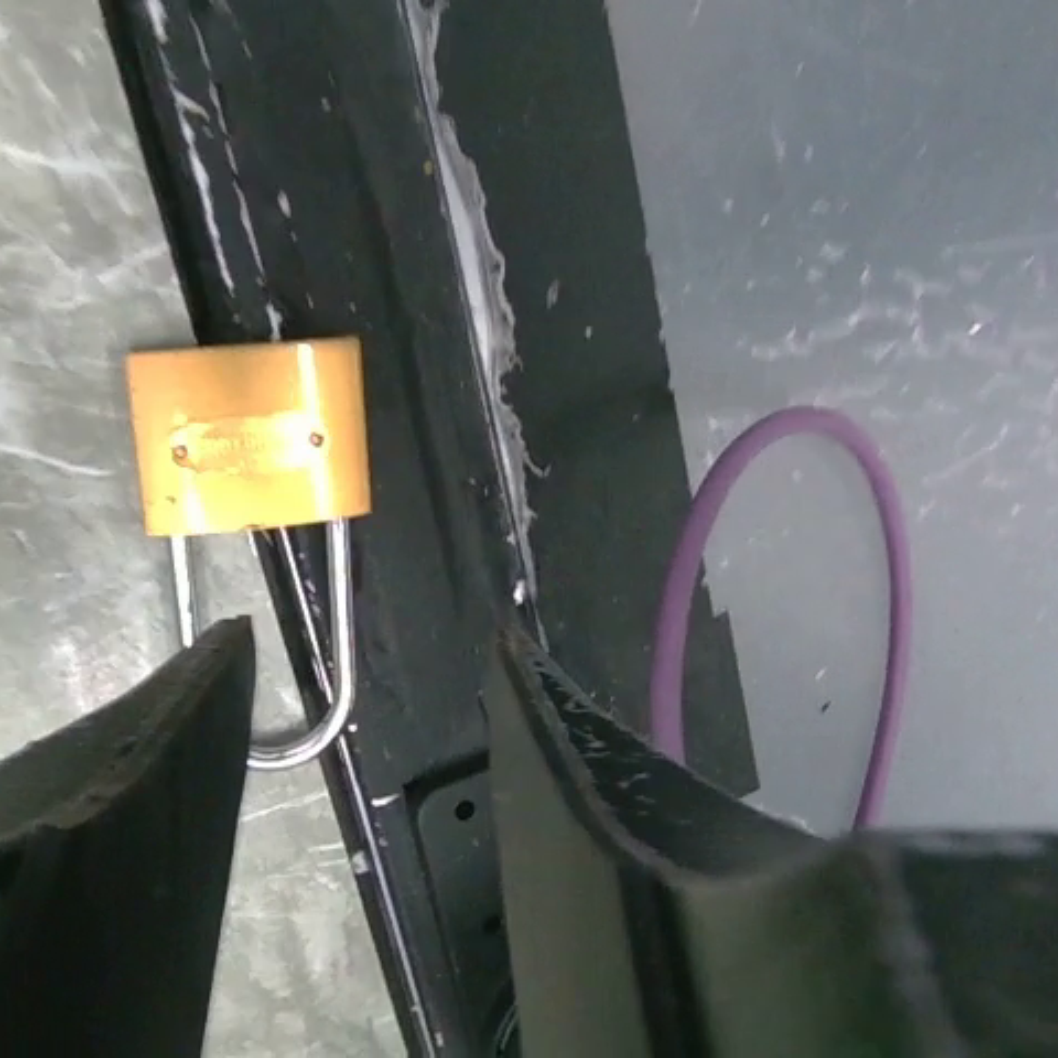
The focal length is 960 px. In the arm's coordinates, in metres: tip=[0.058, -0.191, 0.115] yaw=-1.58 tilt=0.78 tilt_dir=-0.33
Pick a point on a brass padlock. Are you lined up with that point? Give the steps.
Brass padlock: at (247, 435)
Spot straight below the gripper: (270, 536)
Gap right in the picture ≈ -0.007 m
Gap up in the picture ≈ 0.028 m
Picture right, in the arm's axes = (cos(yaw), sin(yaw)) = (cos(-1.58), sin(-1.58)) = (-0.009, -1.000)
Picture up, in the arm's axes = (-sin(yaw), cos(yaw)) = (1.000, -0.009)
Move = gap right * picture right + gap up * picture up = -0.007 * (-0.009, -1.000) + 0.028 * (1.000, -0.009) = (0.028, 0.007) m
Goal = tip + move = (0.058, -0.191) + (0.028, 0.007) = (0.086, -0.184) m
Distance to move = sqrt(0.028^2 + 0.007^2) = 0.029 m
Lined up (within 0.02 m)? 0.029 >= 0.02, so no
